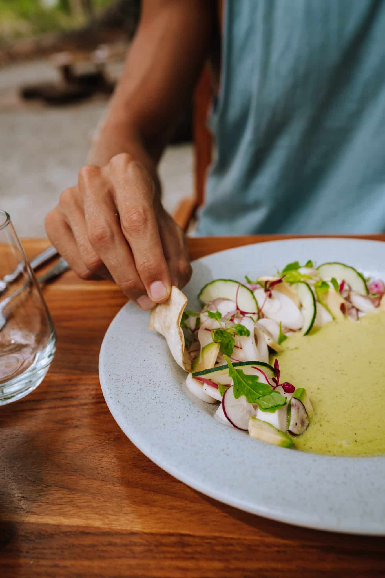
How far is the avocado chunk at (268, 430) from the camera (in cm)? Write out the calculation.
Opposite edges: (248, 425), (293, 444)
True size ≈ 2.3 cm
Size in the image = √((293 − 248)² + (444 − 425)²) = 49 px
Focal length ≈ 570 px
Distance = focal length × true size / size in the image = 570 × 2.3 / 49 = 26.8 cm
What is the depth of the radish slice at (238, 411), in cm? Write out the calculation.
Opposite edges: (226, 390), (254, 415)
True size ≈ 1.9 cm
Size in the image = √((254 − 226)² + (415 − 390)²) = 38 px
Distance = focal length × true size / size in the image = 570 × 1.9 / 38 = 28.5 cm
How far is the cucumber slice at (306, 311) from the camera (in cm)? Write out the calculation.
Opposite edges: (300, 281), (309, 332)
True size ≈ 3.4 cm
Size in the image = √((309 − 300)² + (332 − 281)²) = 52 px
Distance = focal length × true size / size in the image = 570 × 3.4 / 52 = 37.3 cm
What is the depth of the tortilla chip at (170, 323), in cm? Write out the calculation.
Opposite edges: (175, 287), (180, 367)
True size ≈ 4.6 cm
Size in the image = √((180 − 175)² + (367 − 287)²) = 80 px
Distance = focal length × true size / size in the image = 570 × 4.6 / 80 = 32.8 cm
